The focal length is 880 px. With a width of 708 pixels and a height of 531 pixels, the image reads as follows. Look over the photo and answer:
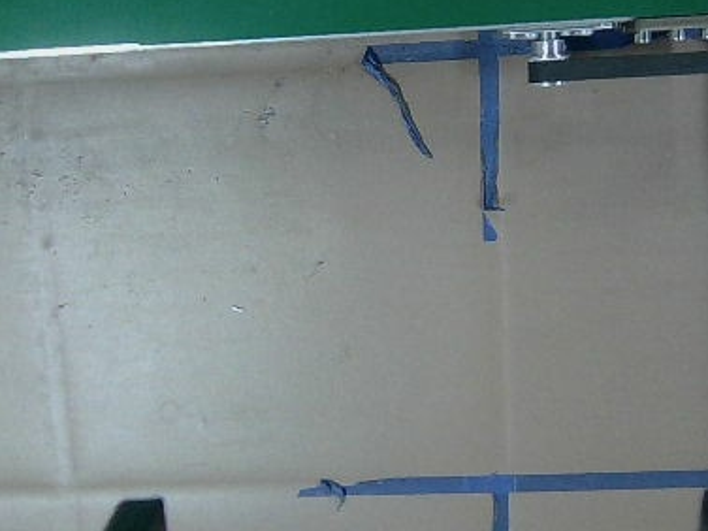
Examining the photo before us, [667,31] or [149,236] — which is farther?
[149,236]

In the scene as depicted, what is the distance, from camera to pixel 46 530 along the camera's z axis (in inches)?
20.53

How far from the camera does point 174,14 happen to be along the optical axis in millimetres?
383

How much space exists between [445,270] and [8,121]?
0.819 ft

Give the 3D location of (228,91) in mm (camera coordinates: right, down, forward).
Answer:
(-67, -93, 461)

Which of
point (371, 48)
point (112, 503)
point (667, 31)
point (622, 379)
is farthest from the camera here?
point (112, 503)

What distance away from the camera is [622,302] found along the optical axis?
1.540 ft

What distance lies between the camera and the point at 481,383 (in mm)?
485

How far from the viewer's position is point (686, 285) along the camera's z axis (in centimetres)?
46.5

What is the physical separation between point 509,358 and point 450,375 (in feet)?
0.108

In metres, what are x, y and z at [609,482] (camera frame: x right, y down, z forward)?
(0.140, 0.119, 0.491)

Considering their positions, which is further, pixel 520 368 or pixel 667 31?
pixel 520 368

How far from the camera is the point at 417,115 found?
45.6 centimetres

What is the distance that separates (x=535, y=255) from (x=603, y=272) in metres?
0.037

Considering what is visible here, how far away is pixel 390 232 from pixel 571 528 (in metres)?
0.194

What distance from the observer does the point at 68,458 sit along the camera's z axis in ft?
1.677

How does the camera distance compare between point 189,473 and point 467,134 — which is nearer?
point 467,134

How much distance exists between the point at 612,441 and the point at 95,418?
28.9cm

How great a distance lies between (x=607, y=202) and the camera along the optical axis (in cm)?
45.9

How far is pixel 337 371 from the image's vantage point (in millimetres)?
489

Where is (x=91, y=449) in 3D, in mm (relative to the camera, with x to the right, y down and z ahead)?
(-149, 104, 509)

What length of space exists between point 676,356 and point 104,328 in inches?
12.33

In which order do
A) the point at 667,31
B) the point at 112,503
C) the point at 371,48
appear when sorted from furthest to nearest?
the point at 112,503 > the point at 371,48 > the point at 667,31
